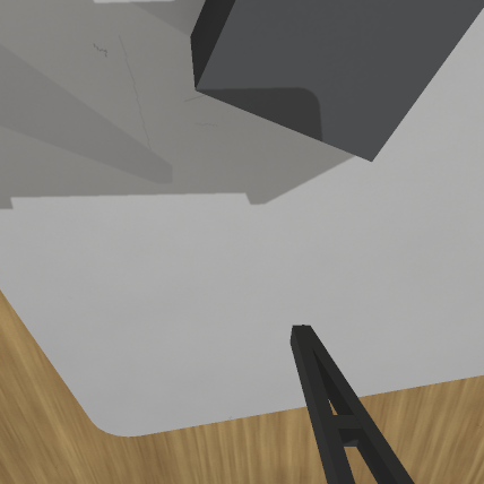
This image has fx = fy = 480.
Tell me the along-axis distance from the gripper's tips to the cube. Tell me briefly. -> Roughly 1.0 centimeters ahead of the tips.
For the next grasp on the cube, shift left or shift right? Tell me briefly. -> For the cube, it's right.
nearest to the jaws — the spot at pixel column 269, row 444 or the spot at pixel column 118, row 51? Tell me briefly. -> The spot at pixel column 118, row 51 is the closer one.
